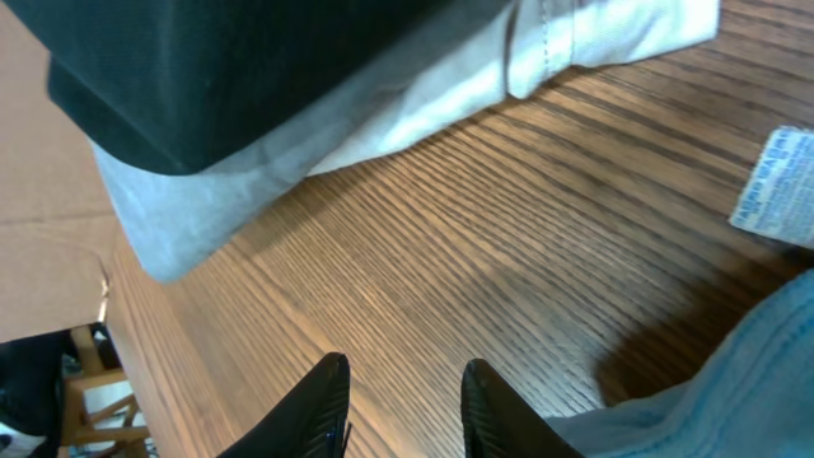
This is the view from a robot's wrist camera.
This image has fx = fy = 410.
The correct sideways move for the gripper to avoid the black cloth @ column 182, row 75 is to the right.
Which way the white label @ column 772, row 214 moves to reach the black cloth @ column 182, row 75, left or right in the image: left.
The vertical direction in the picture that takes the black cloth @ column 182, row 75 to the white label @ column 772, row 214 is down.
